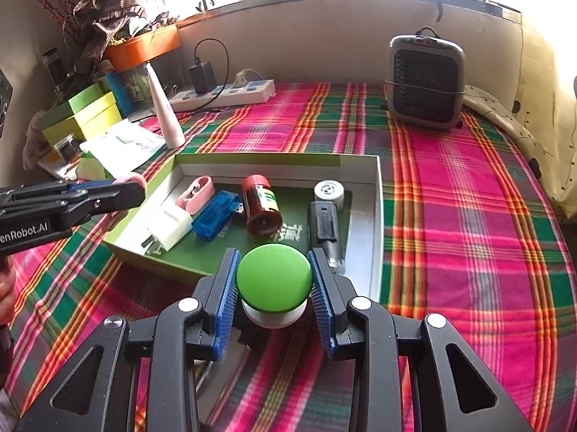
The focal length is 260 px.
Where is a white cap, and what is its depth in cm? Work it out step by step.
Location: (329, 191)
Endpoints: (315, 185), (344, 197)
Span in pixels = sqrt((344 - 315)**2 + (197 - 185)**2) = 31 px
Actual span ~ 2.9 cm
Distance from the camera = focal length * actual span / span in pixels = 260 * 2.9 / 31 = 24.3 cm
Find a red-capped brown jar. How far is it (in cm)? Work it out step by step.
Location: (261, 203)
Endpoints: (244, 209), (277, 203)
Span in pixels = sqrt((277 - 244)**2 + (209 - 203)**2) = 34 px
Actual span ~ 3.0 cm
Distance from the camera = focal length * actual span / span in pixels = 260 * 3.0 / 34 = 22.9 cm
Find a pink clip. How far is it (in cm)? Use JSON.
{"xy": [199, 195], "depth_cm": 26.2}
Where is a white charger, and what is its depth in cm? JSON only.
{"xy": [172, 224], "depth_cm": 22.7}
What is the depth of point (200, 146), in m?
0.378
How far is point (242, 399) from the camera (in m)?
0.123
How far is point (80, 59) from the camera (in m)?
0.491
